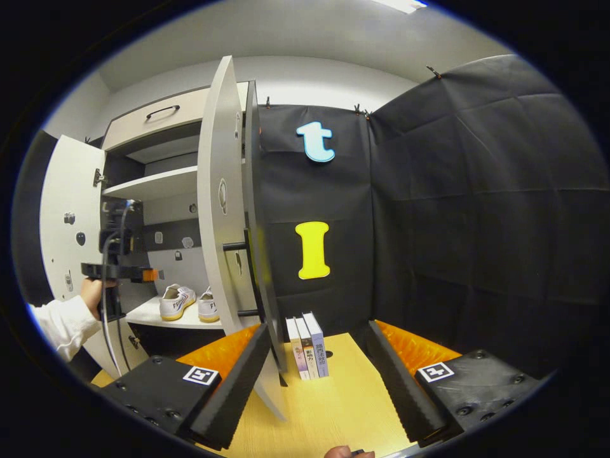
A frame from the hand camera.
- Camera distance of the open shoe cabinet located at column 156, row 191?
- 57cm
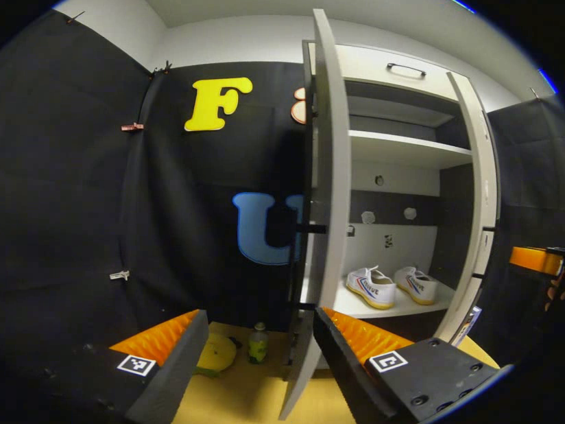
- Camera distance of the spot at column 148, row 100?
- 81cm
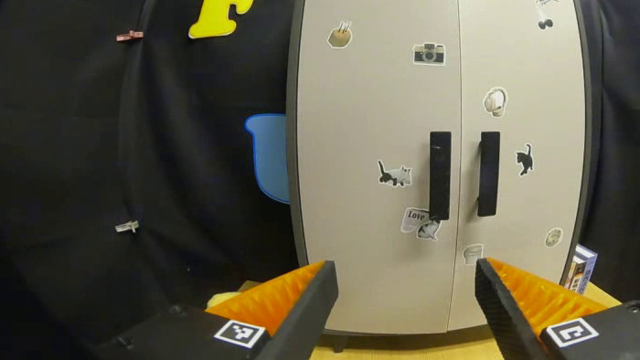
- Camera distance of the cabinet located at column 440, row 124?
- 39cm
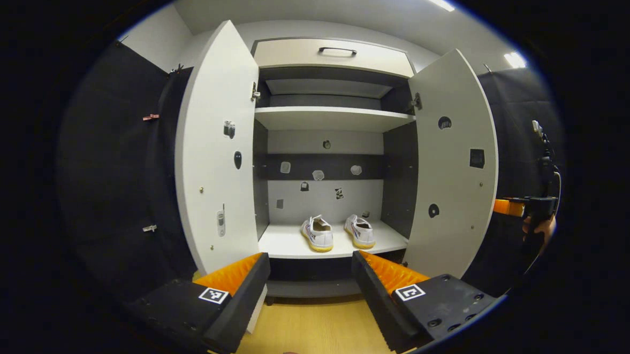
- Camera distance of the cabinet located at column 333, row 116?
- 50cm
